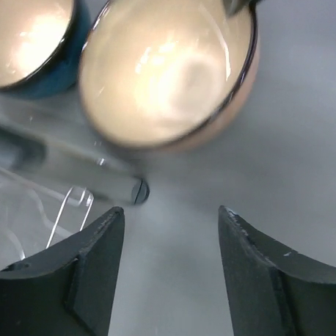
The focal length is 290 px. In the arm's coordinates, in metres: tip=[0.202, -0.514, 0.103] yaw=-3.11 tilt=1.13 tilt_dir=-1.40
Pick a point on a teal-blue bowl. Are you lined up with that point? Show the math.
Teal-blue bowl: pixel (14, 40)
Where the gripper would land if it went straight down: (200, 224)
Offset right in the picture ≈ -0.154 m
Offset up in the picture ≈ 0.163 m
Picture right, in the arm's axes = (cos(yaw), sin(yaw)) = (cos(-3.11), sin(-3.11)) = (-1.000, -0.032)
Picture up, in the arm's axes = (-sin(yaw), cos(yaw)) = (0.032, -1.000)
Move = offset right × picture right + offset up × picture up = -0.154 × (-1.000, -0.032) + 0.163 × (0.032, -1.000) = (0.159, -0.158) m
Goal = tip + move = (0.202, -0.514) + (0.159, -0.158) = (0.361, -0.672) m
Length of the move = √(0.159² + (-0.158)²) = 0.224 m
Lined up (within 0.02 m)? 0.224 ≥ 0.02, so no
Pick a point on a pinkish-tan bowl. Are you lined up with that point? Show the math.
Pinkish-tan bowl: pixel (168, 70)
Where the gripper would land if it went straight down: (200, 224)
Offset right in the picture ≈ -0.019 m
Offset up in the picture ≈ 0.126 m
Picture right, in the arm's axes = (cos(yaw), sin(yaw)) = (cos(-3.11), sin(-3.11)) = (-1.000, -0.032)
Picture up, in the arm's axes = (-sin(yaw), cos(yaw)) = (0.032, -1.000)
Move = offset right × picture right + offset up × picture up = -0.019 × (-1.000, -0.032) + 0.126 × (0.032, -1.000) = (0.023, -0.125) m
Goal = tip + move = (0.202, -0.514) + (0.023, -0.125) = (0.225, -0.639) m
Length of the move = √(0.023² + (-0.125)²) = 0.127 m
Lined up (within 0.02 m)? 0.127 ≥ 0.02, so no
